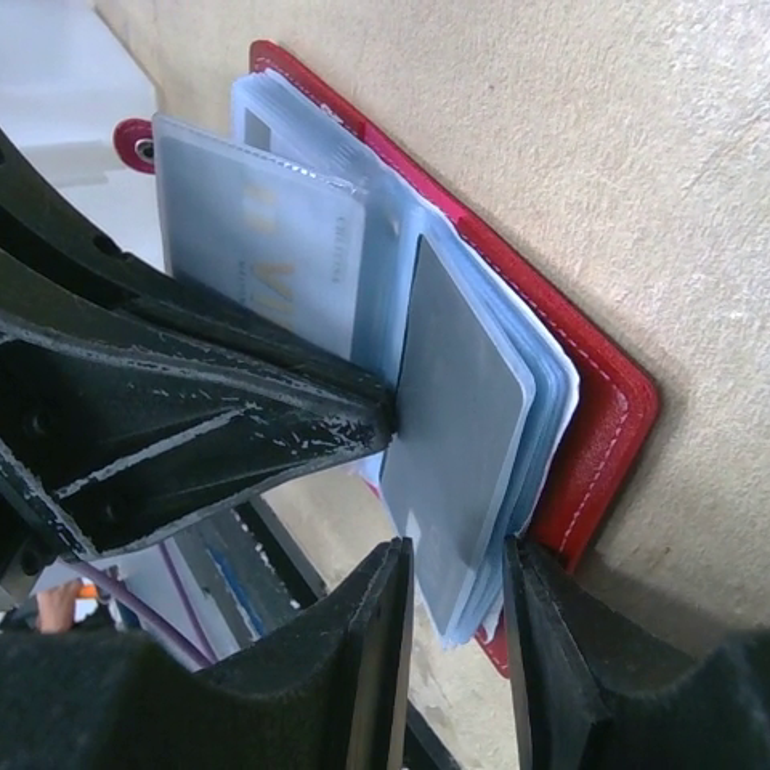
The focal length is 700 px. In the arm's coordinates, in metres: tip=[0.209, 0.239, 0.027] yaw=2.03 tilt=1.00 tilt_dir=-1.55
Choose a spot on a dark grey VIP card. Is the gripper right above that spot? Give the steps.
Dark grey VIP card: pixel (467, 385)
Where the gripper would land: (483, 553)
Offset right in the picture ≈ -0.008 m
Offset up in the picture ≈ 0.036 m
Picture right, in the arm's axes = (cos(yaw), sin(yaw)) = (cos(2.03), sin(2.03)) = (-0.443, 0.896)
Picture up, in the arm's axes = (-sin(yaw), cos(yaw)) = (-0.896, -0.443)
Move = offset right × picture right + offset up × picture up = -0.008 × (-0.443, 0.896) + 0.036 × (-0.896, -0.443) = (-0.029, -0.023) m
Goal = tip + move = (0.209, 0.239) + (-0.029, -0.023) = (0.180, 0.216) m
Distance to move = √((-0.029)² + (-0.023)²) = 0.037 m
Lined up (within 0.02 m)? 0.037 ≥ 0.02, so no
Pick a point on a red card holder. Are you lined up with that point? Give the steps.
Red card holder: pixel (618, 393)
Where the gripper would land: (483, 553)
Offset right in the picture ≈ 0.028 m
Offset up in the picture ≈ 0.044 m
Picture right, in the arm's axes = (cos(yaw), sin(yaw)) = (cos(2.03), sin(2.03)) = (-0.443, 0.896)
Picture up, in the arm's axes = (-sin(yaw), cos(yaw)) = (-0.896, -0.443)
Move = offset right × picture right + offset up × picture up = 0.028 × (-0.443, 0.896) + 0.044 × (-0.896, -0.443) = (-0.052, 0.006) m
Goal = tip + move = (0.209, 0.239) + (-0.052, 0.006) = (0.157, 0.245) m
Distance to move = √((-0.052)² + 0.006²) = 0.052 m
Lined up (within 0.02 m)? 0.052 ≥ 0.02, so no
